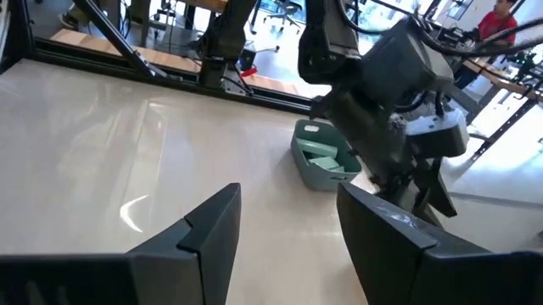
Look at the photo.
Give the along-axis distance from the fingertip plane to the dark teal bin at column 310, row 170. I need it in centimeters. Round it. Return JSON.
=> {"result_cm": 35}
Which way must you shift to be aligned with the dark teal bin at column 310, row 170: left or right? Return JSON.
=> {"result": "right"}
